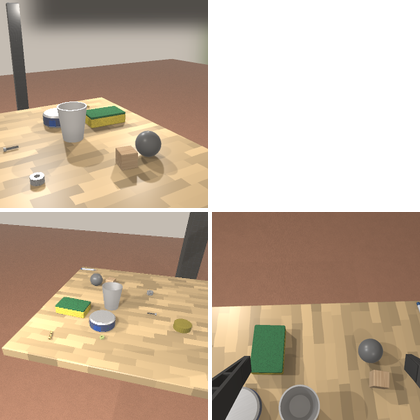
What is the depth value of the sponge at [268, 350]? about 0.457 meters
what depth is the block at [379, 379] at about 0.443 meters
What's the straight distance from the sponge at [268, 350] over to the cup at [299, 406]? about 0.140 meters
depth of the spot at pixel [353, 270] about 1.394 meters
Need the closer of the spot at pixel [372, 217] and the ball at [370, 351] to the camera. the ball at [370, 351]
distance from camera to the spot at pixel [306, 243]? about 1.461 meters
